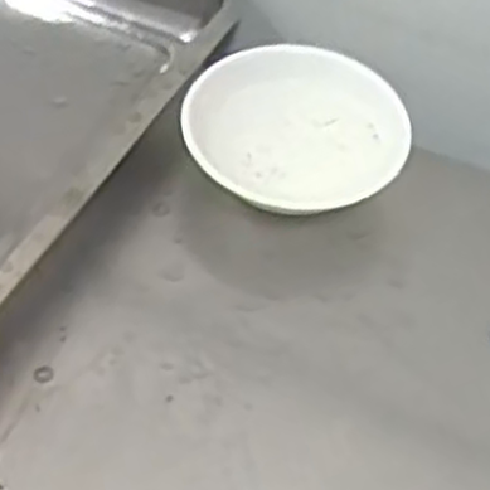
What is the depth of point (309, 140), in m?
0.632
